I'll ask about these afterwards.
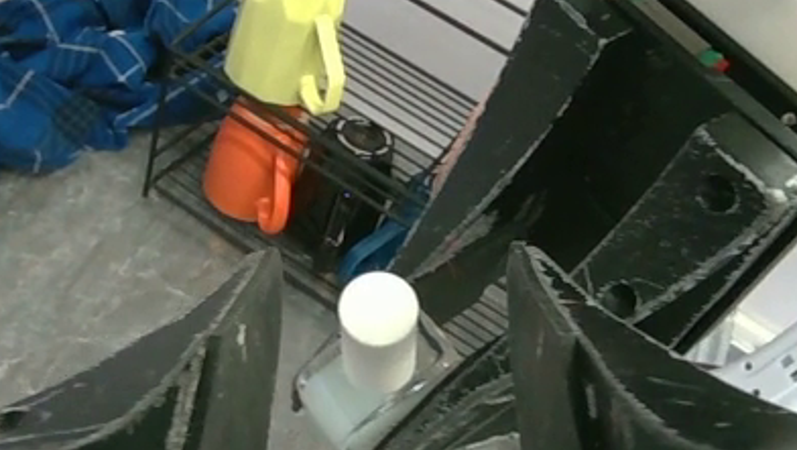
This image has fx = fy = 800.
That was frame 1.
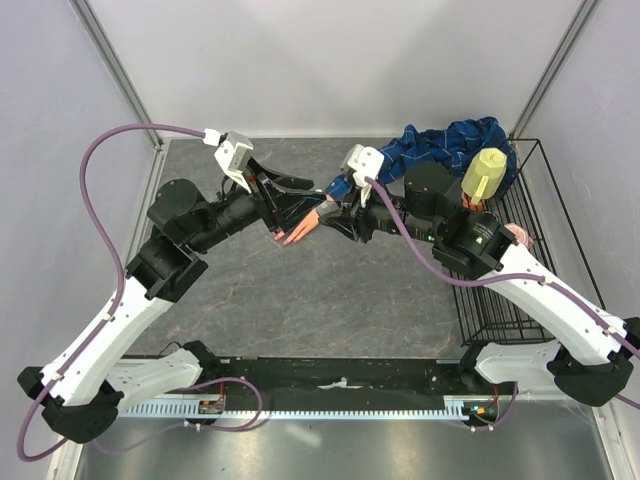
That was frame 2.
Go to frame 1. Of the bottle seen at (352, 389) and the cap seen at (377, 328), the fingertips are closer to the cap.
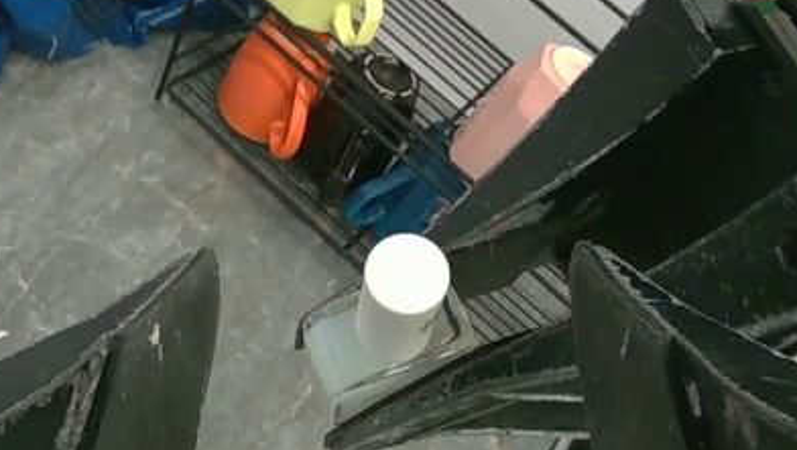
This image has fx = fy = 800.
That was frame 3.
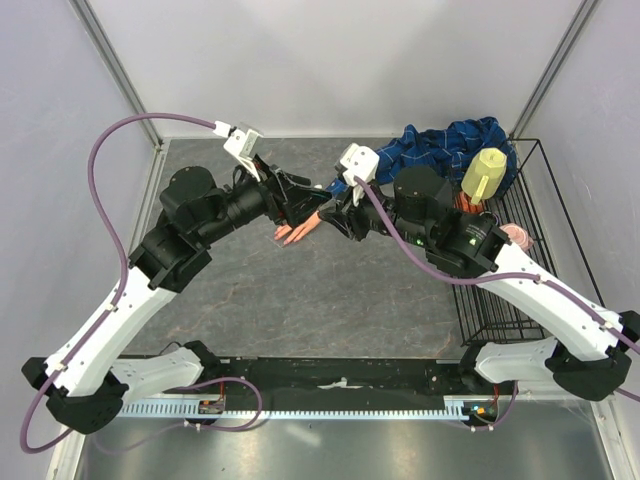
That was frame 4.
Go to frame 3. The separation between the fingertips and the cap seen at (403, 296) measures 0.4 in.
